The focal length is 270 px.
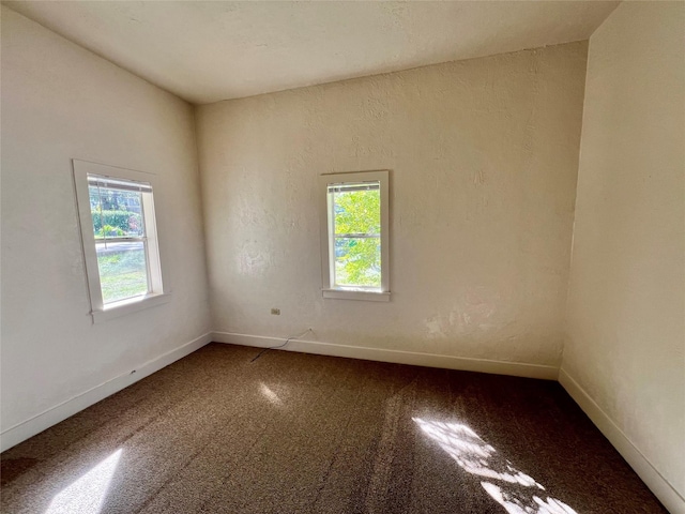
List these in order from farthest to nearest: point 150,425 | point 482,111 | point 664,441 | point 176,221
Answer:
1. point 176,221
2. point 482,111
3. point 150,425
4. point 664,441

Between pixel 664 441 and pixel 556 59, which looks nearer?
pixel 664 441

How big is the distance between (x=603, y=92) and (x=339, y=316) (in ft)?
9.55

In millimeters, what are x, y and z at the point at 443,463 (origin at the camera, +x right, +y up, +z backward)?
(627, -1277, -1687)

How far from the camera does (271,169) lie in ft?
10.1

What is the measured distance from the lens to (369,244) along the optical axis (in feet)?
9.53

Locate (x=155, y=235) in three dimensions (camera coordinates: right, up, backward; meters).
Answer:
(-1.96, 0.23, -2.86)

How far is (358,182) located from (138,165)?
2176 mm

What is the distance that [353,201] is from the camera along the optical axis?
2910 mm

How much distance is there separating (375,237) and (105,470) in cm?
263

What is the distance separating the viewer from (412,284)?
279 cm

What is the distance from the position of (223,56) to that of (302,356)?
3043 millimetres

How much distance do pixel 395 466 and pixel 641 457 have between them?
55.9 inches

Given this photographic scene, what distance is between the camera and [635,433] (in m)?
1.65

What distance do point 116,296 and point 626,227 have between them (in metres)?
4.06

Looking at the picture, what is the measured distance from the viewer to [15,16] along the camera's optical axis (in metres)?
1.84

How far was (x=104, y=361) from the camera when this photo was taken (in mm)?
2395

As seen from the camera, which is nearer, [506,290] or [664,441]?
[664,441]

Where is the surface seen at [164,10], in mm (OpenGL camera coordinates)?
(-1197, 1658, -1828)

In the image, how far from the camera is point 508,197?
8.08 ft

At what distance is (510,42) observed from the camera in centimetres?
222

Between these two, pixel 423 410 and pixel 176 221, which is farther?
pixel 176 221

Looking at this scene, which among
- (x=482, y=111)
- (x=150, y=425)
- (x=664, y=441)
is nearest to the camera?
(x=664, y=441)
